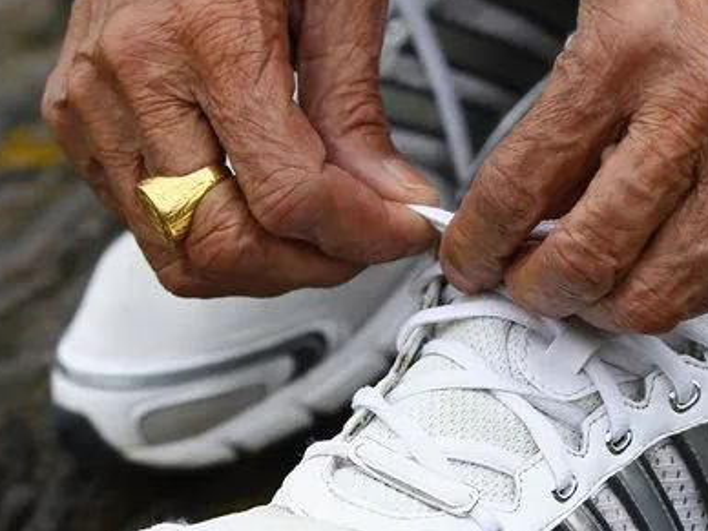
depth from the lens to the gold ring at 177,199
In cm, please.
The gold ring at 177,199 sits about 62.1 centimetres away.

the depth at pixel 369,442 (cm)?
About 60.3 centimetres.

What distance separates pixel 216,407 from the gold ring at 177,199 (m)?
Best guess: 0.147 metres.

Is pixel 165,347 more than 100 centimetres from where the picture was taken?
no

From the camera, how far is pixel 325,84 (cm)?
Roughly 64.4 centimetres from the viewpoint.

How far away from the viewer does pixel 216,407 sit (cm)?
Maybe 75.2 centimetres.

